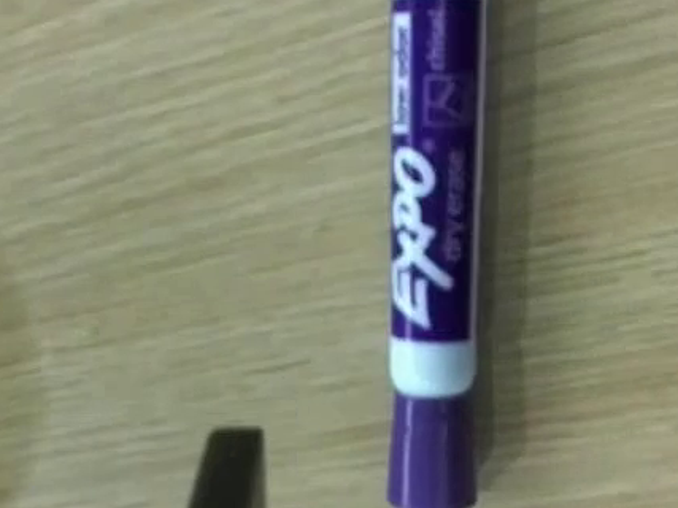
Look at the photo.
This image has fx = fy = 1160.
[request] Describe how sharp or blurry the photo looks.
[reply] The photo is somewhat soft and blurry, though the largest lettering can still be read.
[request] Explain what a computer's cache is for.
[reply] A cache keeps recently or frequently used data close at hand so the computer can get to it faster.
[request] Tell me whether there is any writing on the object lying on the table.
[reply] Yes, there is.
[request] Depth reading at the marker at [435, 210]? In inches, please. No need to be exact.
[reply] 9 inches
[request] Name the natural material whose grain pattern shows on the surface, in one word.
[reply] Wood
